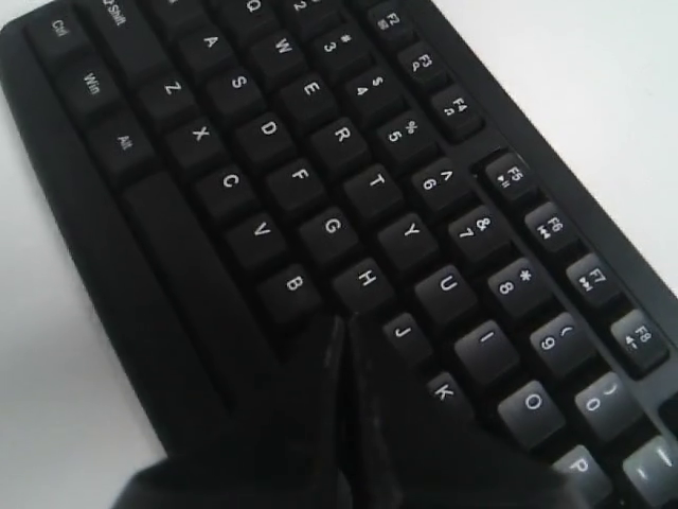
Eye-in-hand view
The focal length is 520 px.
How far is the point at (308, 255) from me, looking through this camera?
approximately 15.1 cm
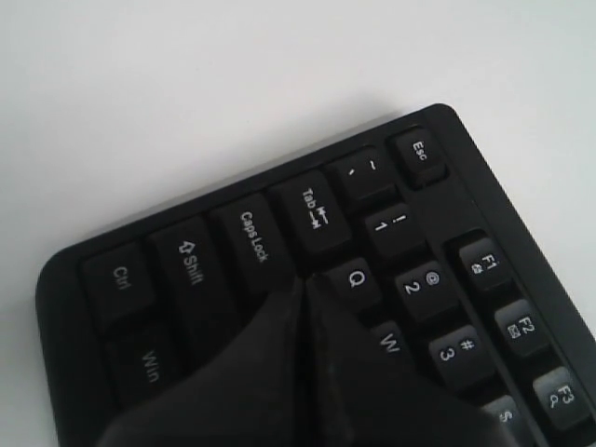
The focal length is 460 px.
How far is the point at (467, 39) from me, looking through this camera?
approximately 18.0 cm
